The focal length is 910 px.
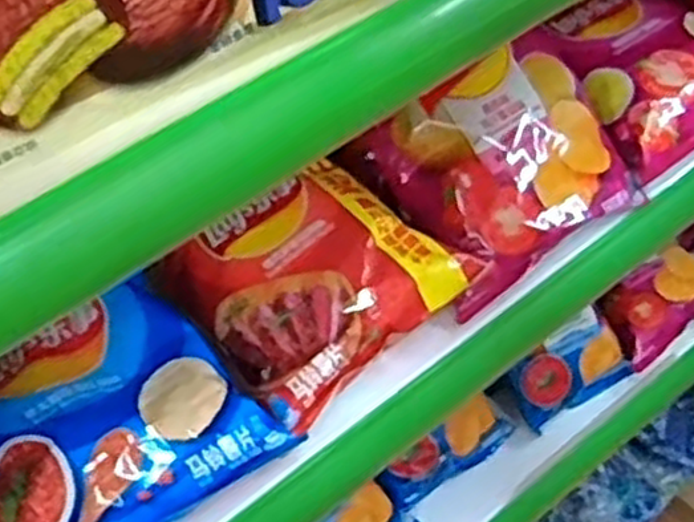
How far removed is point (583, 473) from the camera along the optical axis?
1028mm

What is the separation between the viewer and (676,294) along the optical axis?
85.0cm

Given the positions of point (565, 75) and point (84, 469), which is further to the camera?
point (565, 75)

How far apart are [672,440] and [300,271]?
710 mm

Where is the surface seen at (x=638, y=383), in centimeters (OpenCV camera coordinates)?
(27.7, 11.5, 83.9)

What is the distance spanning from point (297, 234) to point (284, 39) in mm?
203

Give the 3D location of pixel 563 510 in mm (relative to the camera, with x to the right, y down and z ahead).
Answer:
(248, 286, 1013)

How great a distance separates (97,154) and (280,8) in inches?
3.49

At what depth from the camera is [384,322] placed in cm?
53.6

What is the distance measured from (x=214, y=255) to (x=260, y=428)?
12.0 centimetres

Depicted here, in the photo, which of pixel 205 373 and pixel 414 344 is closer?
pixel 205 373

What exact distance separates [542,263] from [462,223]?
2.39 inches

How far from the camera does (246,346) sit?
538mm

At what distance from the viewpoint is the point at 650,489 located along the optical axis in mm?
1041

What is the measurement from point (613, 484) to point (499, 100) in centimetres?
61.6

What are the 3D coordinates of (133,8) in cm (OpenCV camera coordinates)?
(-7.1, -8.4, 32.3)

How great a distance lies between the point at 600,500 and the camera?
1.02m

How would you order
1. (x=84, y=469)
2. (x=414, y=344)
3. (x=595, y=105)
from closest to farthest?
(x=84, y=469)
(x=414, y=344)
(x=595, y=105)

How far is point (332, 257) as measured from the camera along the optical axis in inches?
21.51

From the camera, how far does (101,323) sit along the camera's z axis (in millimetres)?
526

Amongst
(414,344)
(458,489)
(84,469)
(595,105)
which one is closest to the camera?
(84,469)

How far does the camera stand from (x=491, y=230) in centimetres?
57.7

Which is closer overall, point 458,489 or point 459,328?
point 459,328
